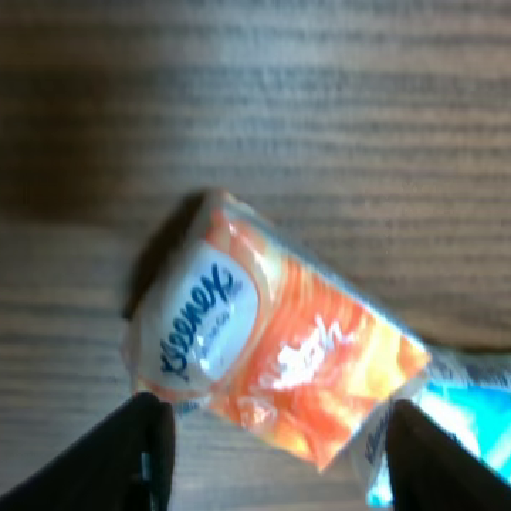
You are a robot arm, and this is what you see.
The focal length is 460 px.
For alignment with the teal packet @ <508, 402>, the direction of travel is right.
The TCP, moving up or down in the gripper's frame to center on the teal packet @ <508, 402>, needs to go 0.03 meters down.
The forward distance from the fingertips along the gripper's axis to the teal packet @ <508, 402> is 0.04 meters.
